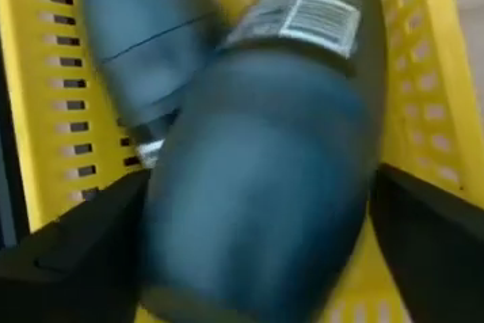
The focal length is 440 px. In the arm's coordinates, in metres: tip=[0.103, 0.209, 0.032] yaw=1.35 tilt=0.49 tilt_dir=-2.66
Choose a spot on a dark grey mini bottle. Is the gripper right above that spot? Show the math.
Dark grey mini bottle: at (255, 166)
Where the gripper would land: (259, 179)
Offset right in the image ≈ 0.008 m
Offset up in the image ≈ 0.007 m
Image right, in the arm's axes = (cos(yaw), sin(yaw)) = (cos(1.35), sin(1.35)) = (0.219, 0.976)
Image up, in the arm's axes = (-sin(yaw), cos(yaw)) = (-0.976, 0.219)
Move = offset right × image right + offset up × image up = 0.008 × (0.219, 0.976) + 0.007 × (-0.976, 0.219) = (-0.005, 0.009) m
Goal = tip + move = (0.103, 0.209) + (-0.005, 0.009) = (0.098, 0.218) m
Distance to move = √((-0.005)² + 0.009²) = 0.010 m
Lined up (within 0.02 m)? 0.010 < 0.02, so yes
